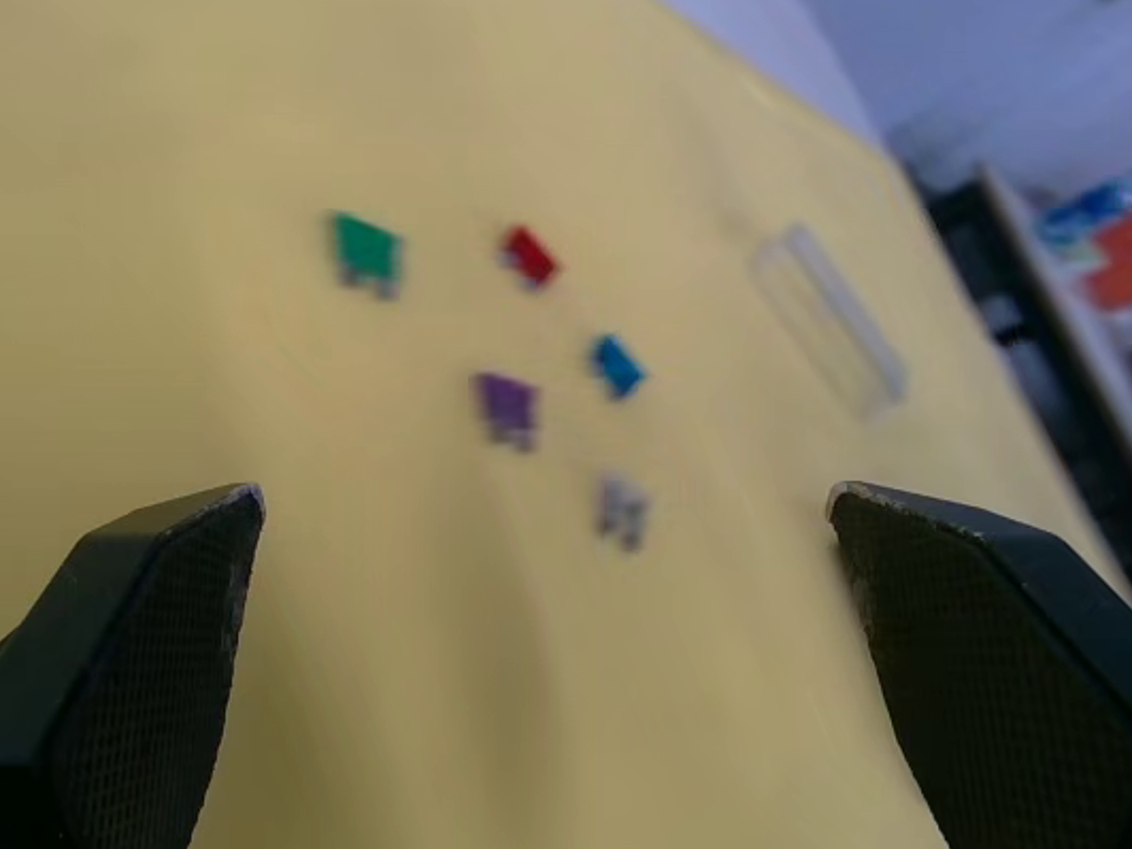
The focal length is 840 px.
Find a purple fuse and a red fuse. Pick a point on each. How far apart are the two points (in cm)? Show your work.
Purple fuse: at (507, 398), depth ≈ 22.0 cm
Red fuse: at (522, 250), depth ≈ 25.5 cm
Offset across the image ≈ 4.8 cm
Depth offset = 25.5 - 22.0 = 3.5 cm
Distance = √(offset across the image² + depth offset²) = √(4.8² + 3.5²) = 5.9 cm
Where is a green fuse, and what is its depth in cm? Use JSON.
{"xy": [371, 250], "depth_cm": 20.8}
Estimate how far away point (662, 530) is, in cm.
24.2
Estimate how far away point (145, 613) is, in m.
0.068
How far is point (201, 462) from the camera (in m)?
0.149
